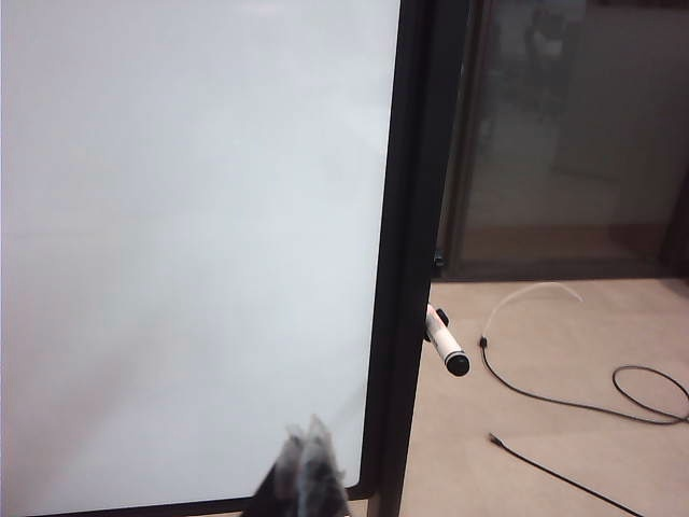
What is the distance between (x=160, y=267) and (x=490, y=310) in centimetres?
181.3

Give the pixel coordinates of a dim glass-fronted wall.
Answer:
(560, 129)

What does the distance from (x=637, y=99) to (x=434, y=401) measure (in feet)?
4.710

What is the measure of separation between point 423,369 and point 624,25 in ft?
4.756

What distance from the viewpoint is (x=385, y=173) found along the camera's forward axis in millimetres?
315

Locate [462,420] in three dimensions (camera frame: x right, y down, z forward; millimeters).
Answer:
(324, 475, 1426)

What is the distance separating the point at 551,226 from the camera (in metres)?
2.139

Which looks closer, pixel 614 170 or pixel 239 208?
pixel 239 208

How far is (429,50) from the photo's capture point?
0.911ft

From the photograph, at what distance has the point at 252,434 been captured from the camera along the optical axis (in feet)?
1.292

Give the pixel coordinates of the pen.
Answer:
(444,340)

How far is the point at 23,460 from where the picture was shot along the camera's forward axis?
0.372 meters

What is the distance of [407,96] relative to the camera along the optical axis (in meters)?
0.294

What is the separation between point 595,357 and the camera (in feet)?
5.696

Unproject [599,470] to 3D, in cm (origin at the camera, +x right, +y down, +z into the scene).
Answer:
(64.7, 55.5, 128.0)

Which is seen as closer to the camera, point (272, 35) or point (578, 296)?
point (272, 35)

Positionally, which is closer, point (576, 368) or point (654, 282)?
point (576, 368)

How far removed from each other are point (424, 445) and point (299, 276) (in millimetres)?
1137

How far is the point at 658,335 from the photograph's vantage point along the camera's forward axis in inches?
73.77
